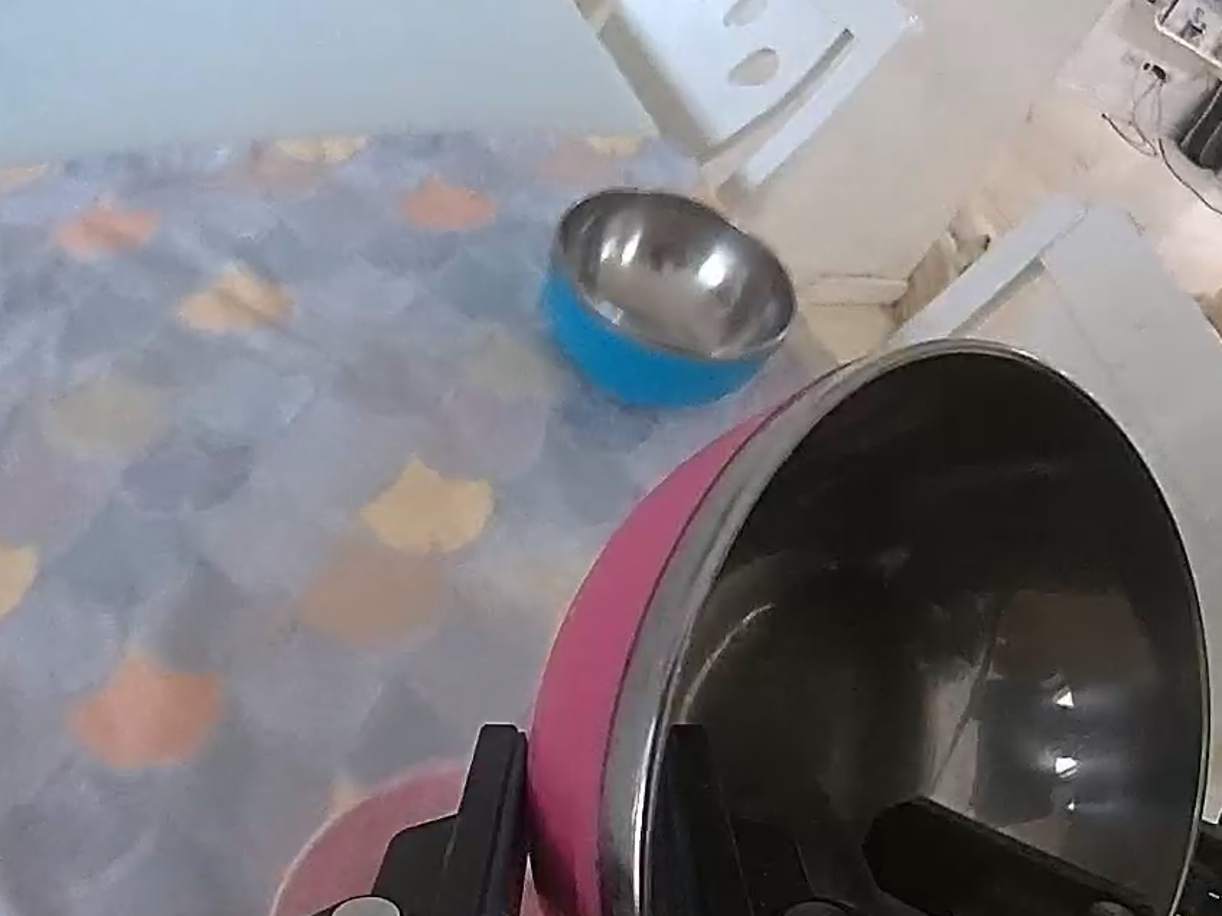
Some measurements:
How far is the steel bowl @ (668, 306) from where the picture was taken? Use cm.
42.8
Please work out how wide the steel bowl @ (668, 306) is. Use cm.
11.3
